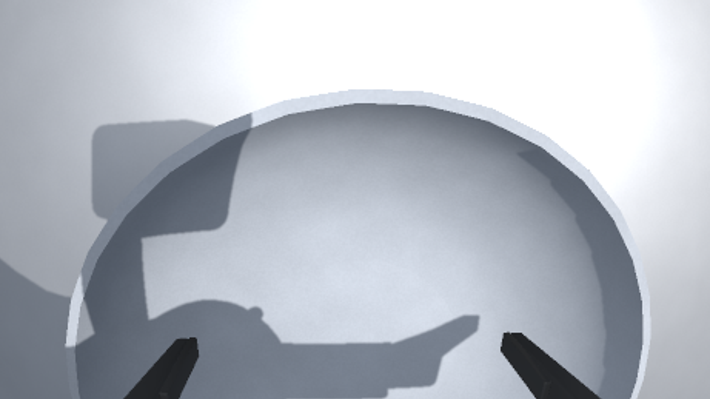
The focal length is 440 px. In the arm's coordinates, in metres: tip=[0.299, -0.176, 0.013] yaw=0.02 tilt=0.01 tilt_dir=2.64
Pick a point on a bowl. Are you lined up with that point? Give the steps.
Bowl: pixel (359, 333)
Where the gripper would land: (349, 319)
Gap right in the image ≈ 0.004 m
Gap up in the image ≈ -0.006 m
Image right, in the arm's axes = (cos(yaw), sin(yaw)) = (cos(0.02), sin(0.02)) = (1.000, 0.020)
Image up, in the arm's axes = (-sin(yaw), cos(yaw)) = (-0.020, 1.000)
Move = gap right × image right + gap up × image up = 0.004 × (1.000, 0.020) + (-0.006) × (-0.020, 1.000) = (0.004, -0.006) m
Target = tip + move = (0.299, -0.176) + (0.004, -0.006) = (0.303, -0.182) m
Distance to move = √(0.004² + (-0.006)²) = 0.007 m
Lined up (within 0.02 m)? 0.007 < 0.02, so yes
